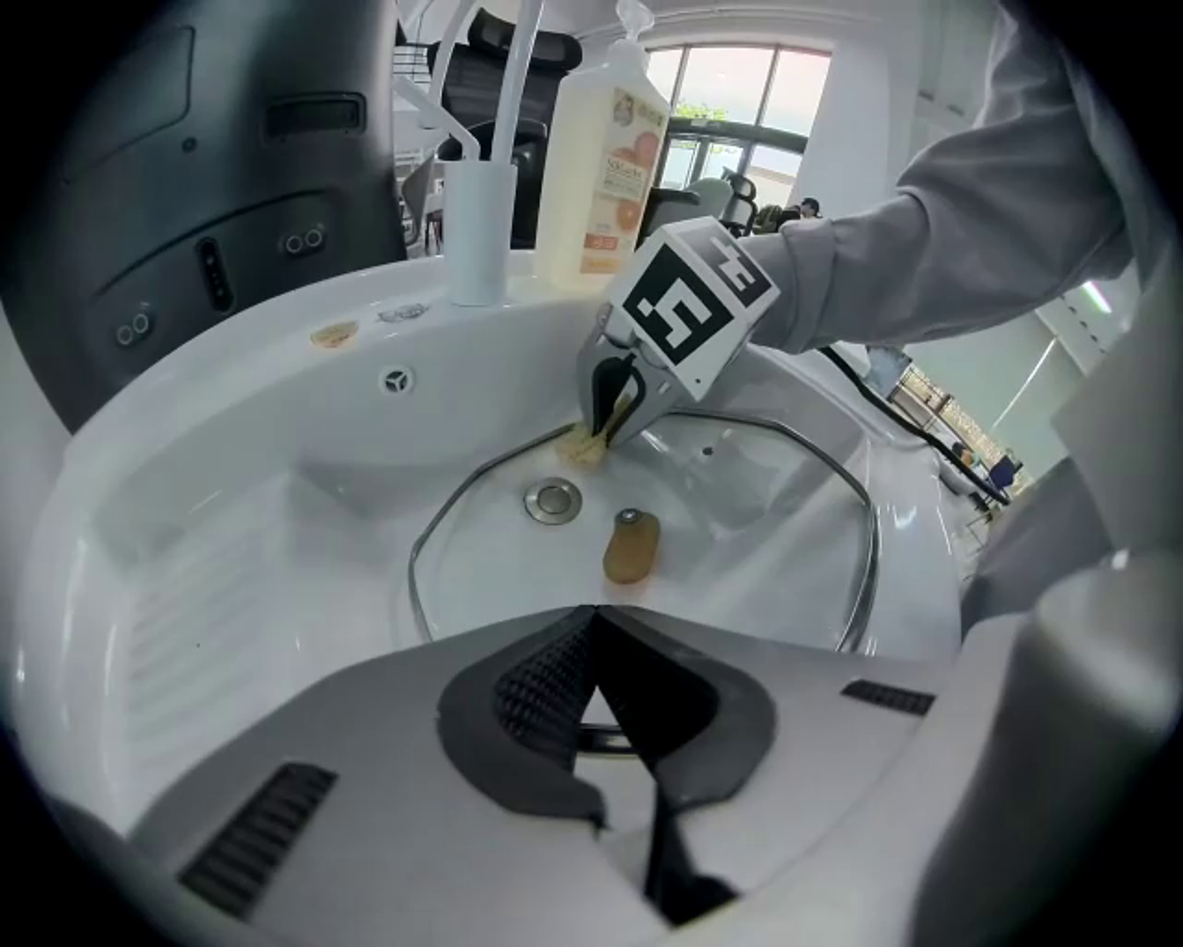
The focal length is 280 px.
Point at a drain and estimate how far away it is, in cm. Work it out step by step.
Location: (551, 502)
Opposite edges: (524, 501), (581, 501)
Span in the image = 581 − 524 = 57 px
True span ≈ 5.9 cm
Depth = focal length × true span ÷ span in the image = 280 × 5.9 ÷ 57 = 29.0 cm
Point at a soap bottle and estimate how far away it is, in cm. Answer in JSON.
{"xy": [601, 228], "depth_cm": 21.6}
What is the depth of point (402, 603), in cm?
16.1
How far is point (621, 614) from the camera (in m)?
0.100
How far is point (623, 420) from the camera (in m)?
0.254
